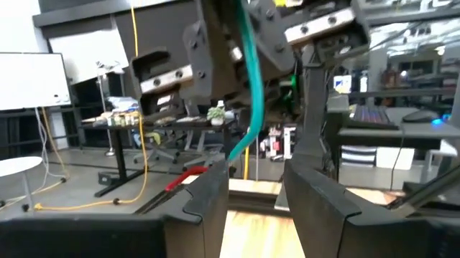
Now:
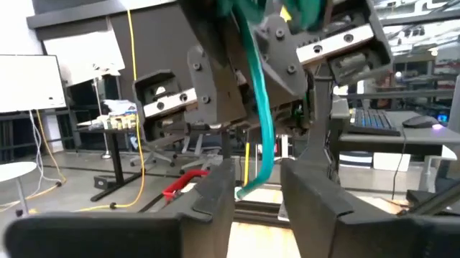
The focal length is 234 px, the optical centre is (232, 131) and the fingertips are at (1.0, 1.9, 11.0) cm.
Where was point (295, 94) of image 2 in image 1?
[282, 70]
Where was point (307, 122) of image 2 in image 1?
[298, 108]
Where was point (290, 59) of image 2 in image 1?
[278, 37]
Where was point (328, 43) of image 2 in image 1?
[313, 25]
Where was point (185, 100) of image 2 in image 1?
[181, 77]
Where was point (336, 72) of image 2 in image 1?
[321, 53]
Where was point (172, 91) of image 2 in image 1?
[168, 69]
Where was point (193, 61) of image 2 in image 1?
[189, 38]
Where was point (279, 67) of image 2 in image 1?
[269, 44]
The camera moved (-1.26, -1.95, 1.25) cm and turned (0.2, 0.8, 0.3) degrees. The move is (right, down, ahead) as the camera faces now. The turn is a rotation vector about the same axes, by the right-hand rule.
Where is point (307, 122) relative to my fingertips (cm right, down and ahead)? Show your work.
Same point in image 1: (298, 108)
Lens distortion: small
With the camera's turn undone = (298, 108) rotated by (-0.2, -0.8, -0.3) degrees = (294, 109)
Disparity in x = 294 - 307 = -13 px
Pixels from centre = 294 - 232 = 62 px
Depth = (focal length · move right - pixels from centre · move ahead) / disparity = (234 · (-1.26) - 62 · 1.25) / (-13) = (-294.84 - 77.5) / (-13) = -372.34 / (-13) = 28.6 cm
Right of the camera ≈ 9.3 cm
Down from the camera ≈ -1.0 cm
Offset = (right, down, depth) - fingertips = (9.3, -1.0, 28.6) - (1.0, 1.9, 11.0) = (8.3, -2.9, 17.6) cm
Would the fingertips close on that exact spot? no
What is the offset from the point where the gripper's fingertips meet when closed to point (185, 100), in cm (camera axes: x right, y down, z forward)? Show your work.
Same point in image 1: (181, 77)
Lens distortion: small
With the camera's turn undone = (181, 77) rotated by (-0.2, -0.8, -0.3) degrees = (177, 78)
Disparity in y = 78 - 100 = -22 px
Pixels from centre = 78 - 131 = -53 px
Depth = (focal length · move down - pixels from centre · move ahead) / disparity = (234 · (-1.95) - (-53) · 1.25) / (-22) = (-456.3 - (-66.25)) / (-22) = -390.05 / (-22) = 17.7 cm
Right of the camera = (x - centre x) · depth / focal length = (185 - 232) · 17.7 / 234 = -3.6 cm
Down from the camera = (y - centre y) · depth / focal length = (100 - 131) · 17.7 / 234 = -2.3 cm
Offset = (right, down, depth) - fingertips = (-3.6, -2.3, 17.7) - (1.0, 1.9, 11.0) = (-4.6, -4.2, 6.7) cm
Would the fingertips close on that exact spot? no
